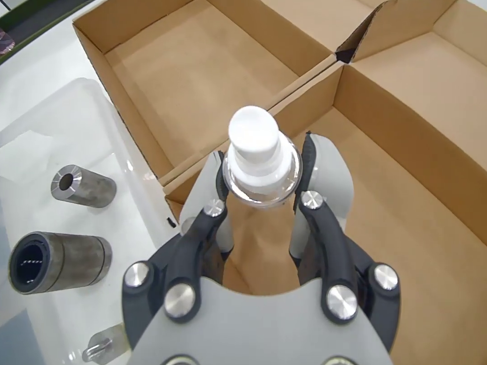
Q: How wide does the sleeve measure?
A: 1.5 inches
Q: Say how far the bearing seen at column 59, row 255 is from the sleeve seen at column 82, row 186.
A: 2.7 inches
